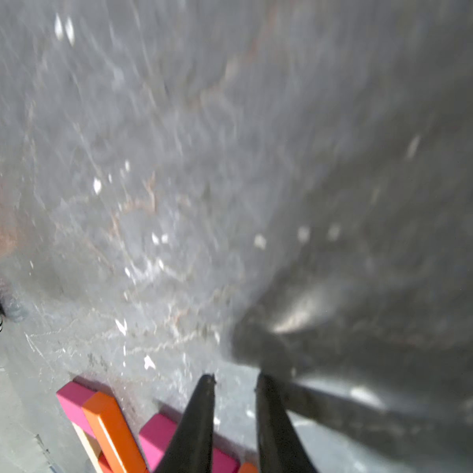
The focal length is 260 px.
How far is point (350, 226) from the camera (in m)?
0.07
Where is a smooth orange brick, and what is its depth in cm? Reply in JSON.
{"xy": [101, 409], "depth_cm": 19.1}
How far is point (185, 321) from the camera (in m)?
0.11
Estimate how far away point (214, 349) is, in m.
0.11
